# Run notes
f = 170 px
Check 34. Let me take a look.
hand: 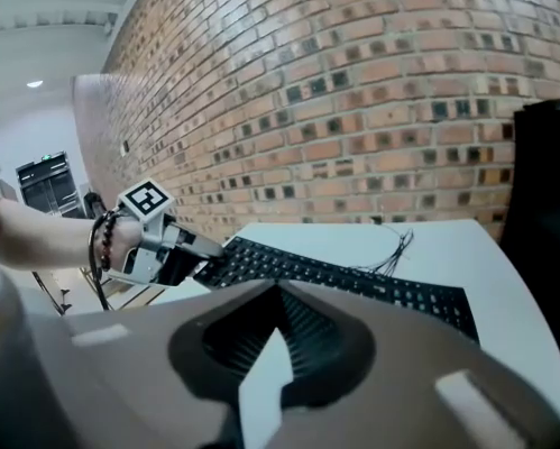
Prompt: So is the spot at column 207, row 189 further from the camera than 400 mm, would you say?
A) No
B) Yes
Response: B) Yes

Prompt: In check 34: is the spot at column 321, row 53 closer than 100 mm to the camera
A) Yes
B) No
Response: B) No

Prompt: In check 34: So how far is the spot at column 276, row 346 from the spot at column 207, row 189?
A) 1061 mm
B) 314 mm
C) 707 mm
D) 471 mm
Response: C) 707 mm

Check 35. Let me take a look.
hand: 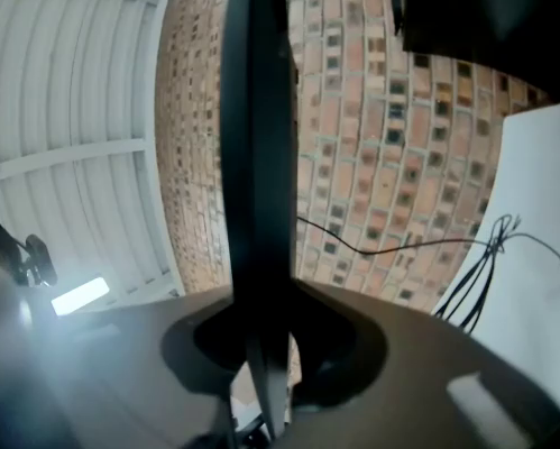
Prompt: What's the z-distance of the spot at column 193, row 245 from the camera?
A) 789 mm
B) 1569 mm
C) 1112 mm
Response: C) 1112 mm

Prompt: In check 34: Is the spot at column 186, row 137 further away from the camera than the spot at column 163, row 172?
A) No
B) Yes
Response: A) No

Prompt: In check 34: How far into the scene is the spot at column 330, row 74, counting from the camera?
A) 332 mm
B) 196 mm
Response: A) 332 mm

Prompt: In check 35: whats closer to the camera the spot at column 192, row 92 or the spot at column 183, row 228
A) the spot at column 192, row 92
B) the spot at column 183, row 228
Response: A) the spot at column 192, row 92

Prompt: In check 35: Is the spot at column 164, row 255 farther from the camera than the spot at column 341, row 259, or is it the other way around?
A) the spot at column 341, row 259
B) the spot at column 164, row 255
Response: B) the spot at column 164, row 255

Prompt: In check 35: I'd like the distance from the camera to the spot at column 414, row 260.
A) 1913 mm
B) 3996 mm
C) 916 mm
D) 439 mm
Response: D) 439 mm

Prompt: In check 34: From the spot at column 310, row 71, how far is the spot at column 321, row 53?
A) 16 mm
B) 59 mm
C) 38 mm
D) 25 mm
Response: B) 59 mm

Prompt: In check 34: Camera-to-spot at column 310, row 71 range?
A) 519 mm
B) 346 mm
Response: B) 346 mm

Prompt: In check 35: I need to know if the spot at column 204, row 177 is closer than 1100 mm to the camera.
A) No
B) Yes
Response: B) Yes

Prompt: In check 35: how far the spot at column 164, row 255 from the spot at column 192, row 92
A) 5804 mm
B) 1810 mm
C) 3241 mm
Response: B) 1810 mm

